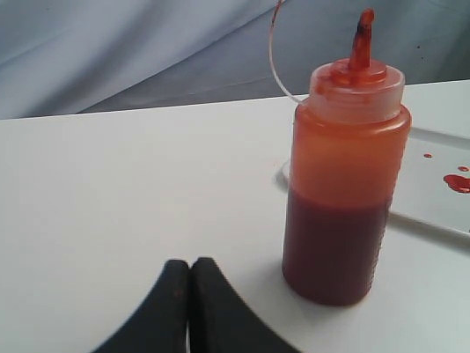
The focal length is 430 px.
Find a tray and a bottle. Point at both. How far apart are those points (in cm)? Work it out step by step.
Tray: pixel (435, 202), depth: about 45.1 cm
Bottle: pixel (344, 188), depth: about 28.6 cm
Difference in the image plane: about 15.3 cm
Depth difference = 45.1 - 28.6 = 16.5 cm
Total distance = sqrt(difference in the image plane^2 + depth difference^2) = sqrt(15.3^2 + 16.5^2) = 22.5 cm
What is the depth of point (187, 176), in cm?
51.9
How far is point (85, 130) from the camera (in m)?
0.65
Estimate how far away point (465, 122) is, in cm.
60.1
